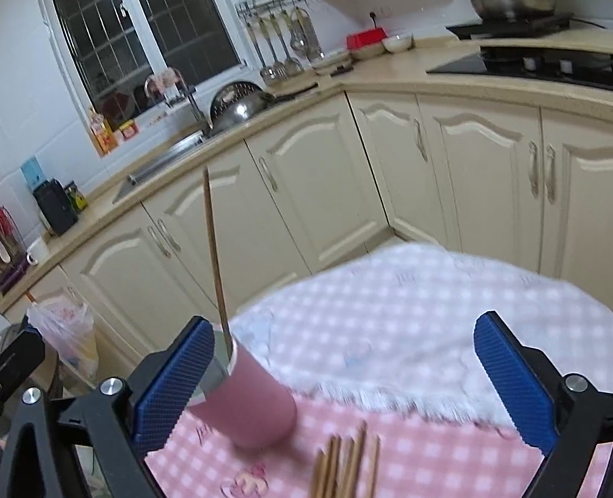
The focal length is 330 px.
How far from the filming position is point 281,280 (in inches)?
55.44

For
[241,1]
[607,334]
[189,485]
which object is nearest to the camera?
[607,334]

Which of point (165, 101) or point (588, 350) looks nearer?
point (588, 350)

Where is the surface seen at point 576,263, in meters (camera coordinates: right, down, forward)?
(0.647, 0.050, 0.596)

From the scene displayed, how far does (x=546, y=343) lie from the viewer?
23.0cm

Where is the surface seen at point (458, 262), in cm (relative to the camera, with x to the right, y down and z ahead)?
(17.7, 1.8, 35.4)

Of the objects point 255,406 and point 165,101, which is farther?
point 165,101

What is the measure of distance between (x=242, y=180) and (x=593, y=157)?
106.3 centimetres

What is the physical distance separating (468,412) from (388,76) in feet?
3.301

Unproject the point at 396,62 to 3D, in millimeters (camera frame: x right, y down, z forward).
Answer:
(341, -736, 1114)

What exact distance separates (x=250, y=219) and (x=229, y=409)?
103.3 centimetres

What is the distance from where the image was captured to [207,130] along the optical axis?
1.404 m

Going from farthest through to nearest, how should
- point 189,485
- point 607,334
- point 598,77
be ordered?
point 598,77
point 189,485
point 607,334

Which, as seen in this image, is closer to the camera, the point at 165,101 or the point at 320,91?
the point at 320,91

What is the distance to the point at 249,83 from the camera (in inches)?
51.55

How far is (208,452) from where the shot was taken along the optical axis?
29.2 centimetres

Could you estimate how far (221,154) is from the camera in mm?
1087

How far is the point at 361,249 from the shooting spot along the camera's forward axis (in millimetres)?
1517

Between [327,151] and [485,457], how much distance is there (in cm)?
118.0

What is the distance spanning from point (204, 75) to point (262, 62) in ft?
1.040

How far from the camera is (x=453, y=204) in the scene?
969mm

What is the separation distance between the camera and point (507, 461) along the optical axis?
178mm

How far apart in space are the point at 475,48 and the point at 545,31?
0.477 m
